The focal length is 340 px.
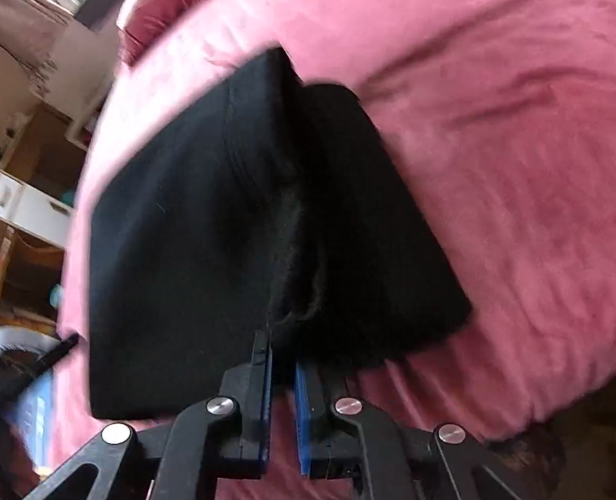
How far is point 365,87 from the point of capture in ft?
0.76

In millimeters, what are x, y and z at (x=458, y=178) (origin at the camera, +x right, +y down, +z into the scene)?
(82, -38, 170)

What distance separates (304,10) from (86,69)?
1.74 m

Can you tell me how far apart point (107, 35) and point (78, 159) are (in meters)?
0.85

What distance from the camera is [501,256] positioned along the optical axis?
5.64 inches

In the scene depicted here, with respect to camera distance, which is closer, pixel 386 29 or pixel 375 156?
pixel 375 156

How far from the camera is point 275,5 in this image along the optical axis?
1.306 ft

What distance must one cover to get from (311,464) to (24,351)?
1129mm

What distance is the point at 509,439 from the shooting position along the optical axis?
11.7 centimetres

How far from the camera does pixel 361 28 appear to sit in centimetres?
25.8

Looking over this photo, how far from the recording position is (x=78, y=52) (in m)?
1.27

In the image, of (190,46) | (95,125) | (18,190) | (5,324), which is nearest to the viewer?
(190,46)

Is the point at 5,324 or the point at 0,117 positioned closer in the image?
the point at 5,324

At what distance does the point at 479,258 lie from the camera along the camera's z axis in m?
0.15

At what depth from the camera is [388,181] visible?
6.43 inches

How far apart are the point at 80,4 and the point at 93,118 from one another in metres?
0.67

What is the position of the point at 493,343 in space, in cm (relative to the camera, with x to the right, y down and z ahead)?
(8.3, 4.1, 13.2)

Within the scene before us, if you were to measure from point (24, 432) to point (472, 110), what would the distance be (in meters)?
1.38

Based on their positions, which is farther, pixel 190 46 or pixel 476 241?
pixel 190 46

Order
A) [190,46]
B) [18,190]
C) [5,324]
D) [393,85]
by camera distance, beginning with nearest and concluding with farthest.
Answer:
[393,85] → [190,46] → [5,324] → [18,190]

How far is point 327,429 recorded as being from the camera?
0.231 feet

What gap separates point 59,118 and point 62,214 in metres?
0.71

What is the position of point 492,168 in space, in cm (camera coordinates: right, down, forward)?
(9.9, -4.3, 15.8)
